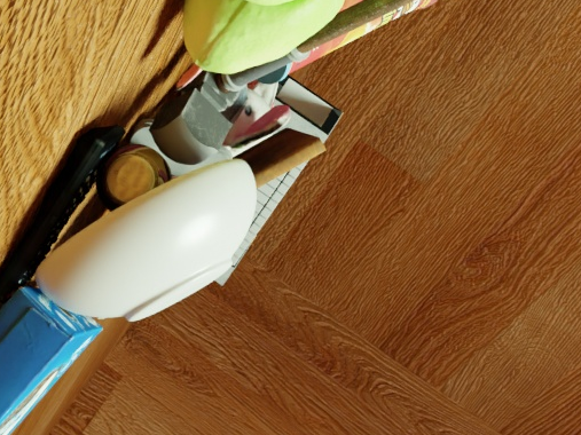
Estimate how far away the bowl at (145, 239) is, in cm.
76.7
